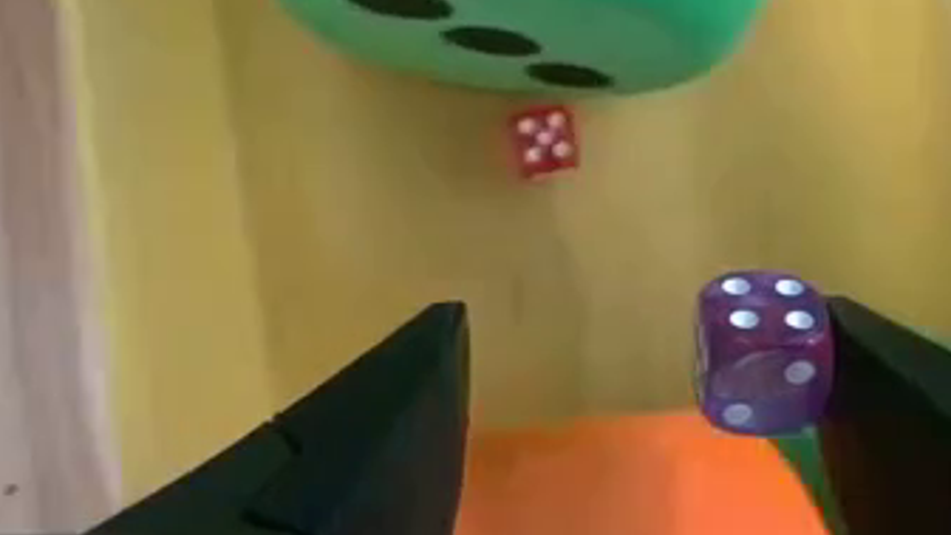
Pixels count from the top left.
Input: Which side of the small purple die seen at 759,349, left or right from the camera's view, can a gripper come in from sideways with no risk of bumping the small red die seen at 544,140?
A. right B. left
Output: A. right
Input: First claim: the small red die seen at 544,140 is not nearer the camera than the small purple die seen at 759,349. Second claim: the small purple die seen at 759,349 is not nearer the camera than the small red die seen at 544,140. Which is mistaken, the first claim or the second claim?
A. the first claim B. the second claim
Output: B. the second claim
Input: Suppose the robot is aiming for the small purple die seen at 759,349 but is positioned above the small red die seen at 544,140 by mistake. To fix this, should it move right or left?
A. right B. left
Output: A. right
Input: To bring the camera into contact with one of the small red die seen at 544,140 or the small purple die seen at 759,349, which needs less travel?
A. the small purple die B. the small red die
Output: A. the small purple die
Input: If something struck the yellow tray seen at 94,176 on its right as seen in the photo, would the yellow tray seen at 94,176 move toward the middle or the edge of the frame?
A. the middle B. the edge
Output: B. the edge
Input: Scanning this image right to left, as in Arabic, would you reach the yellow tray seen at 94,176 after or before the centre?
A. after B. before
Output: A. after
